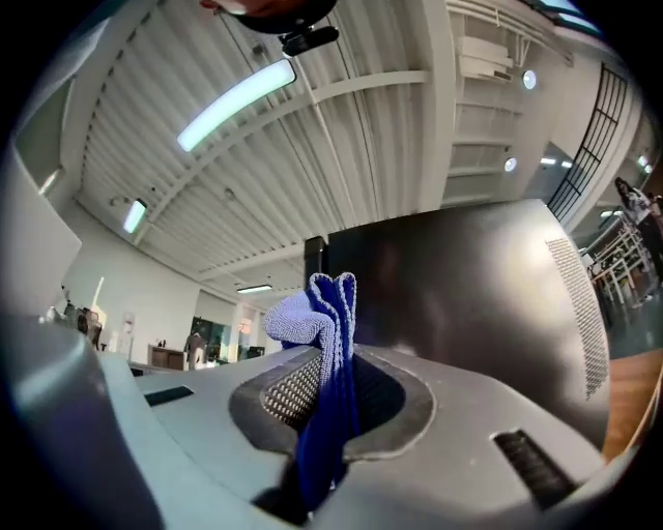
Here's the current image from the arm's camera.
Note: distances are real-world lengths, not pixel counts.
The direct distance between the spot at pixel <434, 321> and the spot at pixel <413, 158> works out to 215 centimetres.
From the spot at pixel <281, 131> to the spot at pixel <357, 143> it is 82 centimetres.
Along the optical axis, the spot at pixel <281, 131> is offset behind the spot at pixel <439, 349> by 115 centimetres.
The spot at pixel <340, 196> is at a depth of 204 centimetres.
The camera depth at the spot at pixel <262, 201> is 202 centimetres.
